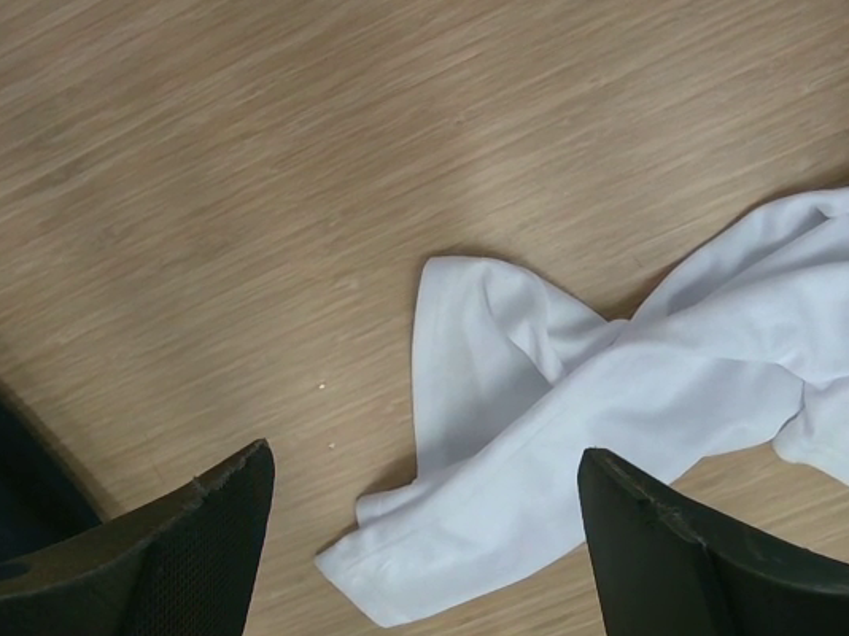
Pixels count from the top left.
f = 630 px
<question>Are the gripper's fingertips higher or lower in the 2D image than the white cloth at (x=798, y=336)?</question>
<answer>lower</answer>
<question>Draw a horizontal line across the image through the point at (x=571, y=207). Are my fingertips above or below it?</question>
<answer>below</answer>
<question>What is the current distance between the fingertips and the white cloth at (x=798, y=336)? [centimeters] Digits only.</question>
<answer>24.9</answer>
